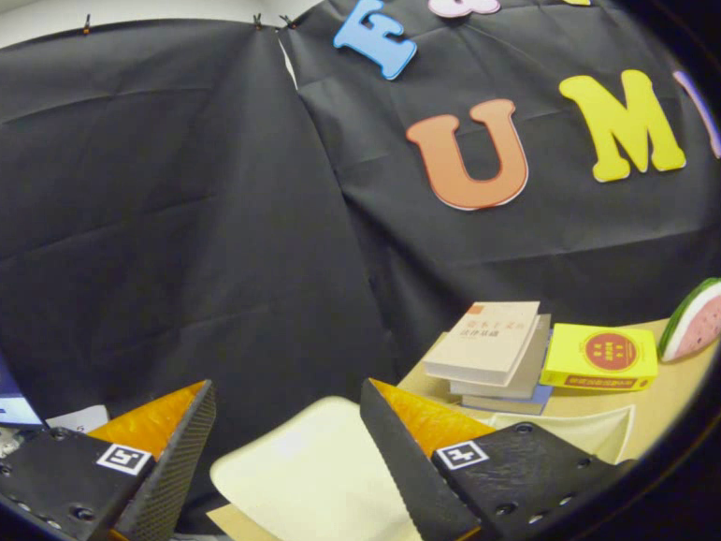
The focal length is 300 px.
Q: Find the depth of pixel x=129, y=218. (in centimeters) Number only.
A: 57.5
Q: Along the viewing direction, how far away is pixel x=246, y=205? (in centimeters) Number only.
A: 77.5
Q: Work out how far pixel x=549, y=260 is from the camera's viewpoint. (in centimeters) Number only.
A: 70.9
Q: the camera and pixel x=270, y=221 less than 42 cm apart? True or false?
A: False.
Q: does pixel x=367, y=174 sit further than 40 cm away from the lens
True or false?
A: True.
